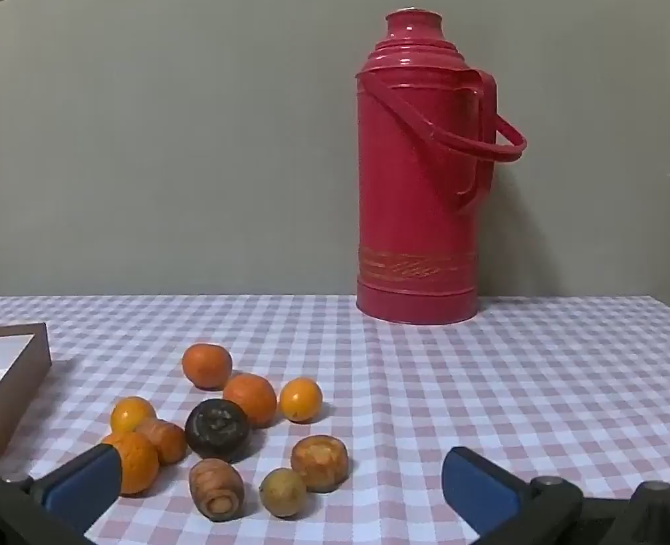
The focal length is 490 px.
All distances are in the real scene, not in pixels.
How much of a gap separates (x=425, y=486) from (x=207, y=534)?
0.128 metres

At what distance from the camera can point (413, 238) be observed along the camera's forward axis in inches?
21.36

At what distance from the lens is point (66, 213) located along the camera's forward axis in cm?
69.4

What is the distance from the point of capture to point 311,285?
70.6 centimetres

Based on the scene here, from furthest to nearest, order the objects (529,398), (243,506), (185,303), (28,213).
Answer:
(28,213) > (185,303) > (529,398) > (243,506)

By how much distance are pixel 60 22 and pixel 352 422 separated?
738 mm

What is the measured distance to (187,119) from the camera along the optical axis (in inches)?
26.11

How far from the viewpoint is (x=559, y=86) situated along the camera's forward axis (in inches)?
25.07

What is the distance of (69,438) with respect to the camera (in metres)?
0.300

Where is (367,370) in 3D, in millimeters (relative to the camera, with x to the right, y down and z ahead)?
(29, 85, 430)

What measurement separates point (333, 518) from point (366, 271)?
0.375 metres

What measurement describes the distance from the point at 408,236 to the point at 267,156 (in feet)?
0.809

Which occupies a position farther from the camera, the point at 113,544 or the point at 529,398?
the point at 529,398

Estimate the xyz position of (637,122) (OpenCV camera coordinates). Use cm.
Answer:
(46.8, -24.2, 63.9)

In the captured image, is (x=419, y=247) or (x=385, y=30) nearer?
(x=419, y=247)

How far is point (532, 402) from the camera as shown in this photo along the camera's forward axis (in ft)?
1.206

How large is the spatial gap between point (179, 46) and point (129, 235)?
294mm

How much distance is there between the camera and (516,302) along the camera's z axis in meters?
0.643

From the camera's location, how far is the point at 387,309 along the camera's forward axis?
0.566 metres

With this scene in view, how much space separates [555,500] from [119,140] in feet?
2.403

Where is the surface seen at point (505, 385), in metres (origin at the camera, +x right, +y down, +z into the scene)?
(0.147, 0.092, 0.398)

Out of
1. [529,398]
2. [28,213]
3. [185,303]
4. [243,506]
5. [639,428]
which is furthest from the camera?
[28,213]

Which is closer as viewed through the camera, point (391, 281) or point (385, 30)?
point (391, 281)
